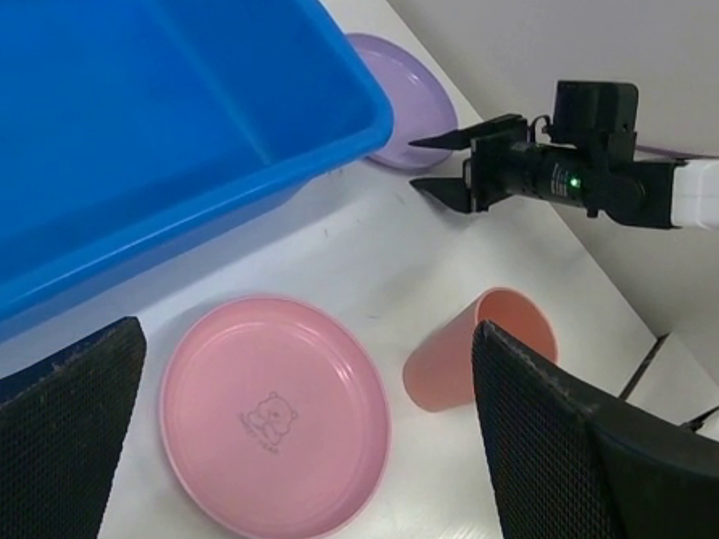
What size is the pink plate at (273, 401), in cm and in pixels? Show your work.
Actual span ≈ 19.5 cm
Edges: (236, 303), (314, 538)
Span in the image = √((314 − 236)² + (538 − 303)²) = 248 px
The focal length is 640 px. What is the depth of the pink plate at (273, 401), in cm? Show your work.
Depth = focal length × actual span ÷ span in the image = 640 × 19.5 ÷ 248 = 50.3 cm
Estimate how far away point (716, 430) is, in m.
0.52
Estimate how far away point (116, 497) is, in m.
0.44
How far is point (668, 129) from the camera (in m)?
0.75
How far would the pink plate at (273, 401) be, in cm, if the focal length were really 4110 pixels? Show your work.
Depth = focal length × actual span ÷ span in the image = 4110 × 19.5 ÷ 248 = 323.2 cm
